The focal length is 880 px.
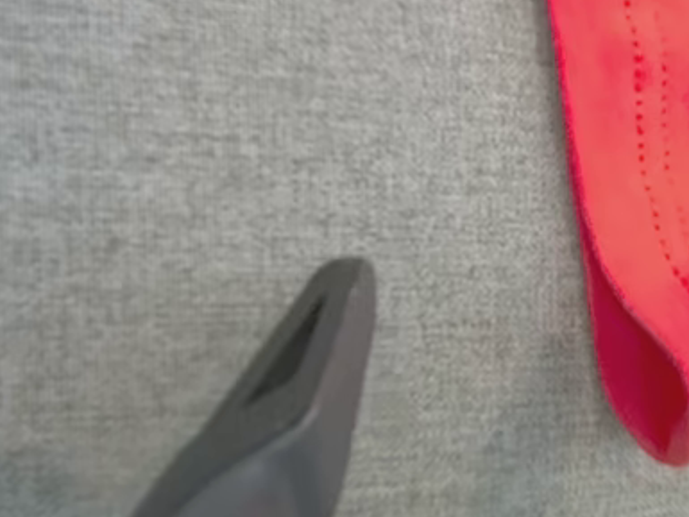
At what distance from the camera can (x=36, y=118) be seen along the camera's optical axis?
0.355 feet

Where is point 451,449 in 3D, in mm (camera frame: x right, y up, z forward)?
(15, -27, 123)

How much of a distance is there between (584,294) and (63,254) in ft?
0.232

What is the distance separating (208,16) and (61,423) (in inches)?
2.04

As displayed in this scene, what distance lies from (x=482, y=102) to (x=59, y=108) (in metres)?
0.054

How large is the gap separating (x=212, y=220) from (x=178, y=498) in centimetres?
4.4

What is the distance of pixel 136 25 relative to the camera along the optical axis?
111 millimetres

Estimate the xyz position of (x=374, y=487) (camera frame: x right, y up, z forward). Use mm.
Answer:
(4, -31, 120)

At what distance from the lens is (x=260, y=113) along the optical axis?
0.377ft

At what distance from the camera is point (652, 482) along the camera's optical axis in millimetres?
133

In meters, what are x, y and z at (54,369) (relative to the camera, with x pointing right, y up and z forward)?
(-0.033, -0.013, 0.109)

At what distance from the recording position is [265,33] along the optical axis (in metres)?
0.115

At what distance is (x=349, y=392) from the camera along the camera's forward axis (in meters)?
0.092

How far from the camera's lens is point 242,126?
0.376 feet

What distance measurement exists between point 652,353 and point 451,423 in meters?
0.033

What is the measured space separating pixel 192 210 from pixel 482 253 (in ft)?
0.129

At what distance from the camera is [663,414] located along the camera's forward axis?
0.129 metres

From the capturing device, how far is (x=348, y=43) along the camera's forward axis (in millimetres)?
118
